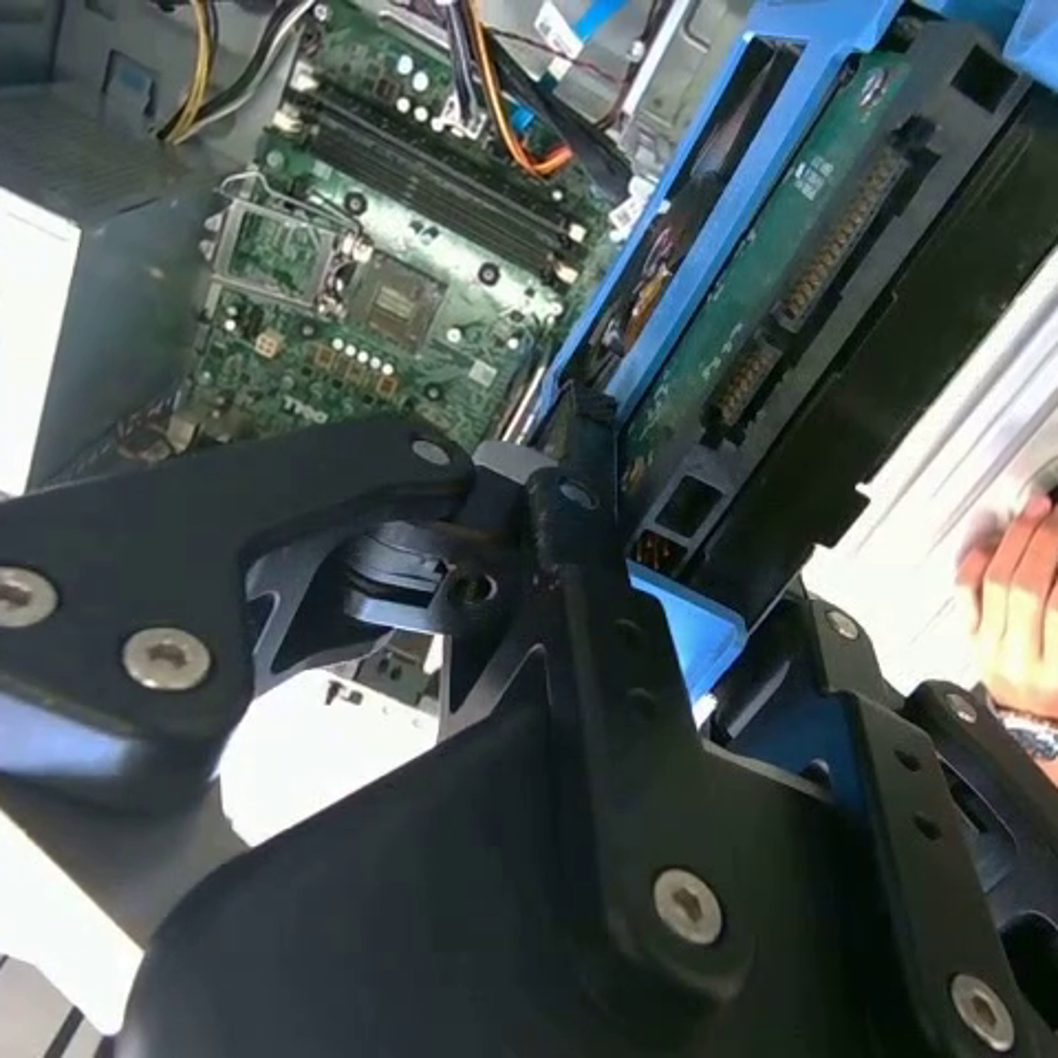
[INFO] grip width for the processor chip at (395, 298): 1.7 inches
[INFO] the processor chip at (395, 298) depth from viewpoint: 18.3 inches
